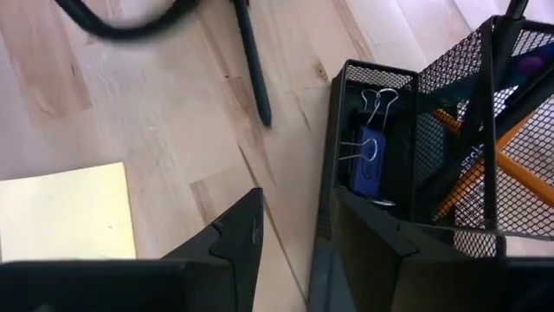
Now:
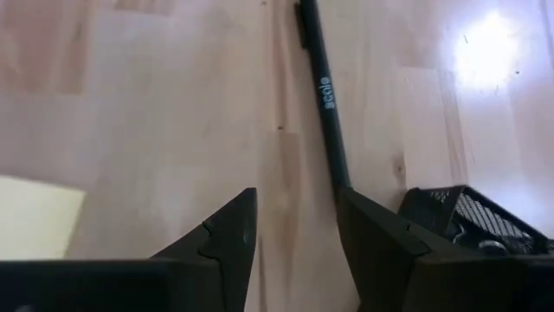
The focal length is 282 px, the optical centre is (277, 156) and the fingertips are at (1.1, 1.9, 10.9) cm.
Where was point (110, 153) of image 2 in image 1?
[127, 134]
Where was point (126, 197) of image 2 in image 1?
[148, 156]
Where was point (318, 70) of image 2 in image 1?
[242, 18]
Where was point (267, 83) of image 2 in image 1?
[206, 50]
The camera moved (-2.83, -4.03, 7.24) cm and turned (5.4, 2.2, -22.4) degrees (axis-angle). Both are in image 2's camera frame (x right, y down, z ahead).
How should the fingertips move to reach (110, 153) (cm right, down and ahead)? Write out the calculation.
Same point in image 1: (127, 134)
Lens distortion: small
With the camera's turn undone = (127, 134) rotated by (-5.4, -2.2, 22.4) degrees = (130, 102)
Parallax in y = 102 − 153 = -51 px
Pixels from centre = 102 − 156 = -54 px
Depth = (focal length × move down − pixels from centre × move ahead) / parallax = (282 × (-4.03) − (-54) × 7.24) / (-51) = (-1136.46 − (-390.96)) / (-51) = -745.5 / (-51) = 14.6 cm
Right of the camera = (x − centre x) × depth / focal length = (110 − 277) × 14.6 / 282 = -8.6 cm
Down from the camera = (y − centre y) × depth / focal length = (153 − 156) × 14.6 / 282 = -0.2 cm
Offset = (right, down, depth) − fingertips = (-8.6, -0.2, 14.6) − (1.1, 1.9, 10.9) = (-9.7, -2.1, 3.7) cm
Would the fingertips close on that exact spot? no
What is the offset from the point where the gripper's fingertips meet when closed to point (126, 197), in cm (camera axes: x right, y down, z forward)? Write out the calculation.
Same point in image 1: (148, 156)
Lens distortion: small
With the camera's turn undone = (148, 156) rotated by (-5.4, -2.2, 22.4) degrees = (140, 130)
Parallax in y = 130 − 197 = -67 px
Pixels from centre = 130 − 156 = -26 px
Depth = (focal length × move down − pixels from centre × move ahead) / parallax = (282 × (-4.03) − (-26) × 7.24) / (-67) = (-1136.46 − (-188.24)) / (-67) = -948.22 / (-67) = 14.2 cm
Right of the camera = (x − centre x) × depth / focal length = (126 − 277) × 14.2 / 282 = -7.6 cm
Down from the camera = (y − centre y) × depth / focal length = (197 − 156) × 14.2 / 282 = 2.1 cm
Offset = (right, down, depth) − fingertips = (-7.6, 2.1, 14.2) − (1.1, 1.9, 10.9) = (-8.7, 0.2, 3.3) cm
Would the fingertips close on that exact spot? no
